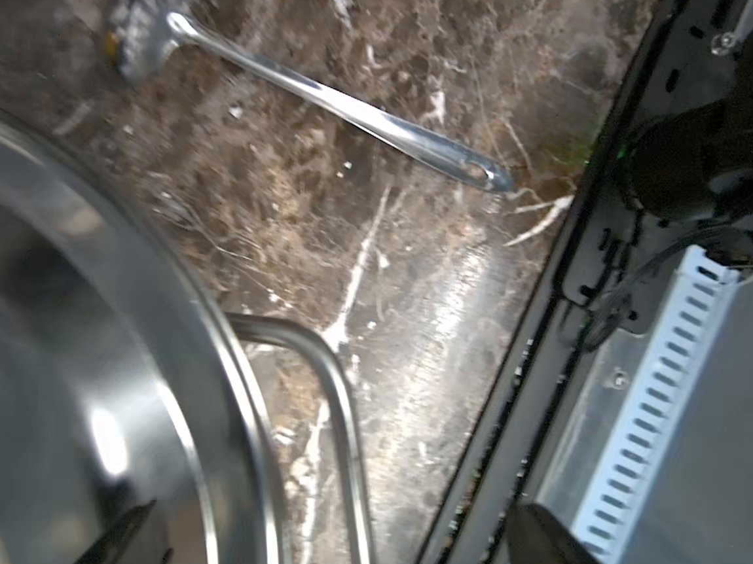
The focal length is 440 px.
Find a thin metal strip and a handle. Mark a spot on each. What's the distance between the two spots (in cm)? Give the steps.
Thin metal strip: pixel (701, 292), depth ≈ 30.9 cm
Handle: pixel (413, 139), depth ≈ 29.0 cm
Gap in the image plane ≈ 22.7 cm
Depth gap = 30.9 - 29.0 = 1.9 cm
Distance = sqrt(gap in the image plane^2 + depth gap^2) = sqrt(22.7^2 + 1.9^2) = 22.8 cm
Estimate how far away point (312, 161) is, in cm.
28.6
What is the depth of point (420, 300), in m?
0.295
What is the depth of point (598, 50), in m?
0.300
